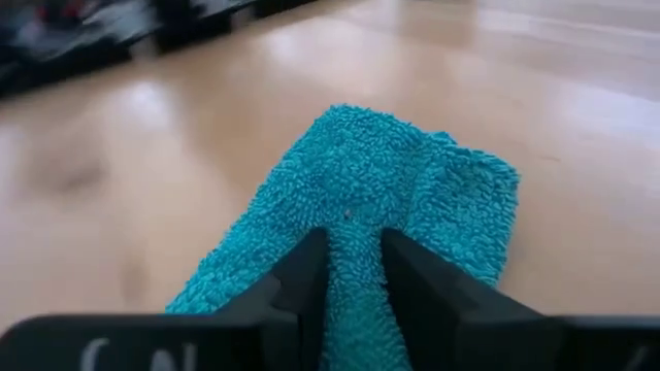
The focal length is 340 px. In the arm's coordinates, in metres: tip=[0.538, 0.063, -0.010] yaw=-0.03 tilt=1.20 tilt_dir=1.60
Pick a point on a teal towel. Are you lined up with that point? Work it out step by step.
Teal towel: pixel (356, 221)
Going straight down, the gripper lands at: (363, 244)
Offset right in the image ≈ -0.001 m
Offset up in the image ≈ 0.010 m
Image right, in the arm's axes = (cos(yaw), sin(yaw)) = (cos(-0.03), sin(-0.03)) = (1.000, -0.030)
Image up, in the arm's axes = (-sin(yaw), cos(yaw)) = (0.030, 1.000)
Move = offset right × image right + offset up × image up = -0.001 × (1.000, -0.030) + 0.010 × (0.030, 1.000) = (-0.001, 0.010) m
New position = tip + move = (0.538, 0.063) + (-0.001, 0.010) = (0.537, 0.073) m
Length of the move = √((-0.001)² + 0.010²) = 0.010 m
Lined up (within 0.02 m)? 0.010 < 0.02, so yes
